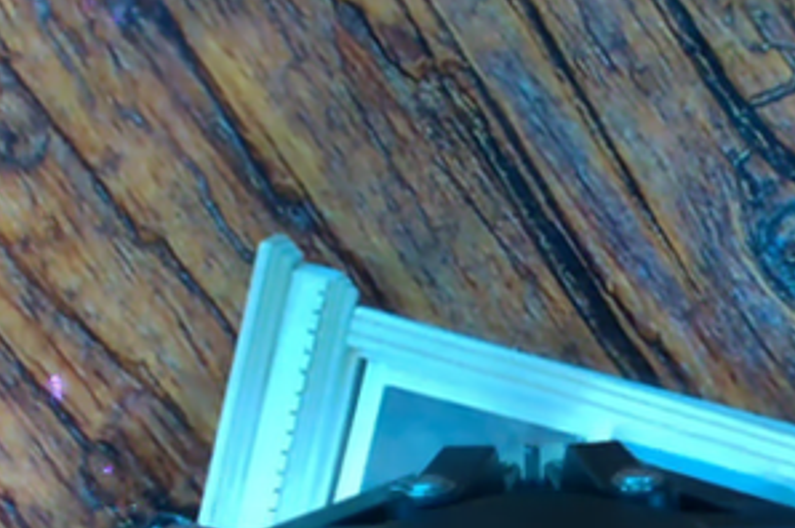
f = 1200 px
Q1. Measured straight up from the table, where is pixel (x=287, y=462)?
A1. It's 0.019 m up.

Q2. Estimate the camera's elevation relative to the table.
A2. The camera is at 0.281 m.

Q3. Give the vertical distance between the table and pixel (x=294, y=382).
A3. Its height is 0.020 m.

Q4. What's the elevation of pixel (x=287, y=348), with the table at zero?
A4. Its height is 0.020 m.

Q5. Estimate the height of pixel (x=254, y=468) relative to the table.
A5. It's 0.021 m up.

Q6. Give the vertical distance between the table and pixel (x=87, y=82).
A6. It's 0.000 m up.

